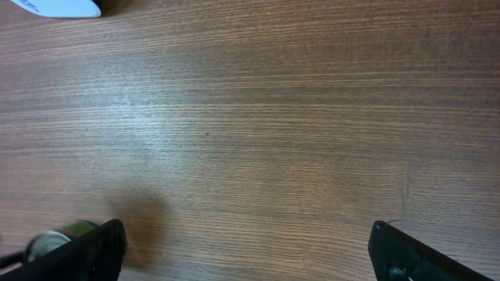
lateral/vertical alignment correction for the tin can
(in inches) Positive means right and up.
[-7.7, -4.8]

